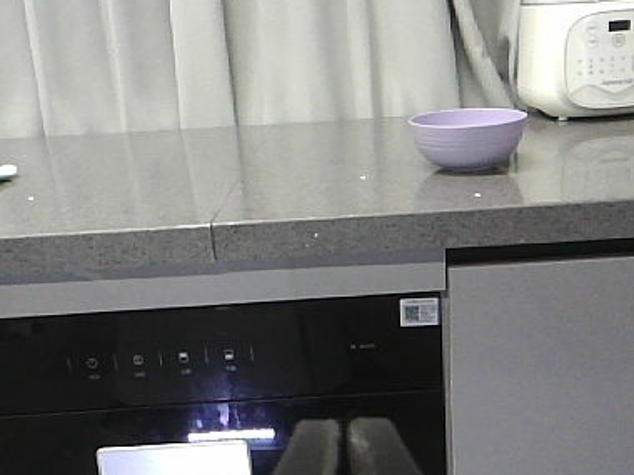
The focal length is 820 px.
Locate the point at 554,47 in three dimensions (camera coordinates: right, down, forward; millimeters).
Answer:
(339, -271, 1196)

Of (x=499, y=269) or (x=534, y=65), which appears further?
(x=534, y=65)

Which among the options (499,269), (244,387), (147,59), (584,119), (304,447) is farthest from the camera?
(147,59)

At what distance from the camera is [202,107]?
1429 mm

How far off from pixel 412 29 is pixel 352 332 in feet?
2.30

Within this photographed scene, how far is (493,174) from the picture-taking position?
939mm

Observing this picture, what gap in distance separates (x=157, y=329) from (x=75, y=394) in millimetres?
118

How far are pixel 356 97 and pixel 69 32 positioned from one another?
1.585 ft

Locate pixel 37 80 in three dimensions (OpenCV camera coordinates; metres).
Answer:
(-0.464, -0.260, 1.430)

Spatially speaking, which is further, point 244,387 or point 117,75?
point 117,75

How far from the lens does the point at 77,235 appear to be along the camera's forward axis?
2.685 feet

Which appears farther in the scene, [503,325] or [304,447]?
[503,325]

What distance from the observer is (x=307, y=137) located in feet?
4.17

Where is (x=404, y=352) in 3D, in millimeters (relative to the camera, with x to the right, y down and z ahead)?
(91, 120, 863)

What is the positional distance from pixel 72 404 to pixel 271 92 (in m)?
0.71

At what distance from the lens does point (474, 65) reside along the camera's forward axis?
4.595 feet

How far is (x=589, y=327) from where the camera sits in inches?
33.06

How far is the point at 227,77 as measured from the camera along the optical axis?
1.41m

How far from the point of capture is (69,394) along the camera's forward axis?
88.9 centimetres

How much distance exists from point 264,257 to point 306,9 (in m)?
0.69

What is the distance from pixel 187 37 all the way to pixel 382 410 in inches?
30.55

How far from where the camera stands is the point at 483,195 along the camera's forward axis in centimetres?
84.2

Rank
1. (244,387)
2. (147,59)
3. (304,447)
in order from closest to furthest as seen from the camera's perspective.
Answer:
(304,447)
(244,387)
(147,59)
